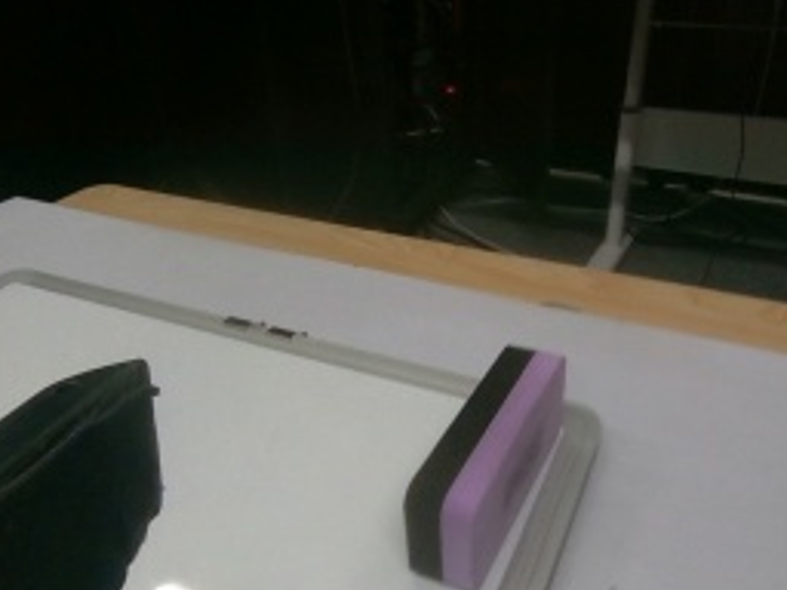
the eraser span (centimeters): 11
